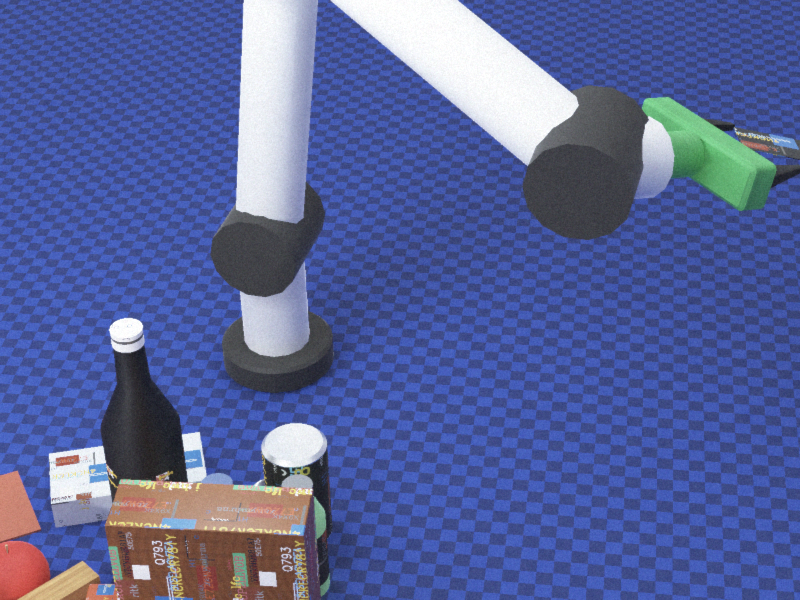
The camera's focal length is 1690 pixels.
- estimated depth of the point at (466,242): 2.19 meters
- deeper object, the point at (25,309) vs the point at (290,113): the point at (25,309)
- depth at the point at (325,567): 1.67 meters
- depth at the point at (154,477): 1.61 meters
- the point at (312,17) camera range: 1.70 meters
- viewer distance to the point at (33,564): 1.65 meters
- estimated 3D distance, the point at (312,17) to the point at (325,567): 0.55 meters
